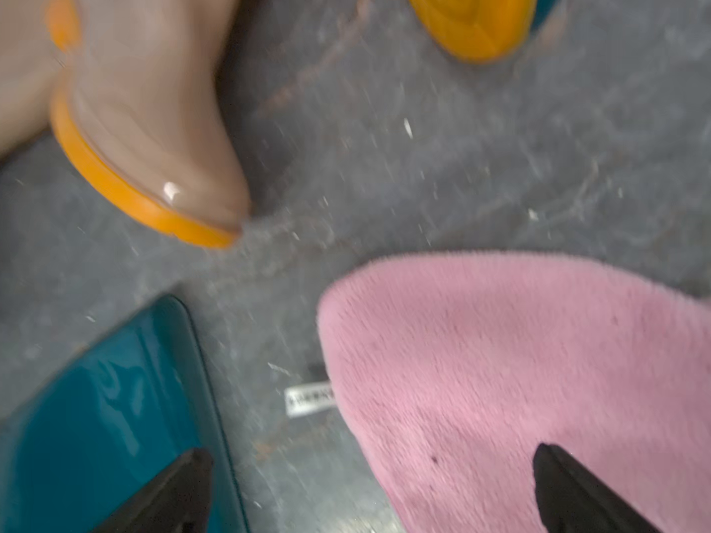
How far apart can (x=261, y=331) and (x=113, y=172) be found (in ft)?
0.354

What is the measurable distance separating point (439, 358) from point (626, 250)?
0.318 feet

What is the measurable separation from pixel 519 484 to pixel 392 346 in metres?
0.079

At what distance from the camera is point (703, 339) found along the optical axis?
0.418 feet

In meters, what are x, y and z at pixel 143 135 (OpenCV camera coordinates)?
(-0.097, -0.056, 0.161)

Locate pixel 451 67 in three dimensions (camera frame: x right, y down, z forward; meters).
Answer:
(0.055, -0.105, 0.187)

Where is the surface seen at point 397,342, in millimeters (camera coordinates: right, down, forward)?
(21, 35, 163)

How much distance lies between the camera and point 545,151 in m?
0.163

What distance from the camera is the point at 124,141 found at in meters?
0.164

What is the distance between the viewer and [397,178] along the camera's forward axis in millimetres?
191

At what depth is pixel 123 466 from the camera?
207 millimetres

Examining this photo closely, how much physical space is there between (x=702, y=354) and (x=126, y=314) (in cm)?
34.2

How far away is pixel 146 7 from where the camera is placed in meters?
0.198

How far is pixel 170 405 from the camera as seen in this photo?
0.670 feet

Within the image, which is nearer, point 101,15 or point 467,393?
point 467,393

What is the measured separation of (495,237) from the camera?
167mm

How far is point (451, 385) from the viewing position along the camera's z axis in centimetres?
15.6

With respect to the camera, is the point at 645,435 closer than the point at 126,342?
Yes

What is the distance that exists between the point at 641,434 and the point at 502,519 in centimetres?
6.9

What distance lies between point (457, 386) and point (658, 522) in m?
0.091
